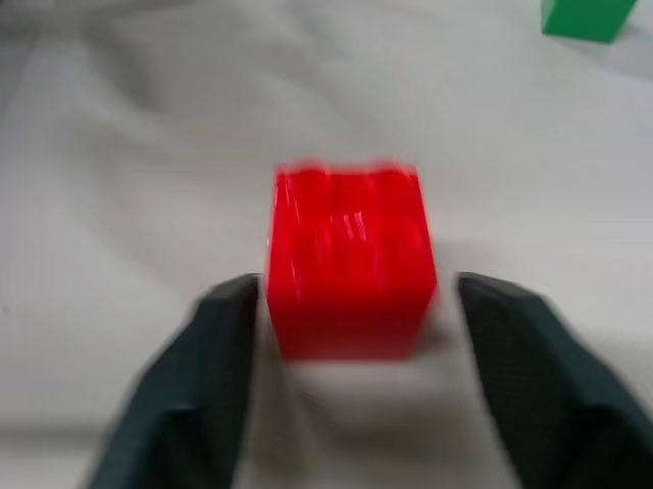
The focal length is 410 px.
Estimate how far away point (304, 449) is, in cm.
9.4
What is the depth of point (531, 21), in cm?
21.0
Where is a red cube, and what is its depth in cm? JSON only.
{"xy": [352, 280], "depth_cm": 8.4}
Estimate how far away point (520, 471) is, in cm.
7.3
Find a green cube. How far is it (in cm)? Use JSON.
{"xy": [584, 19], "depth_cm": 19.0}
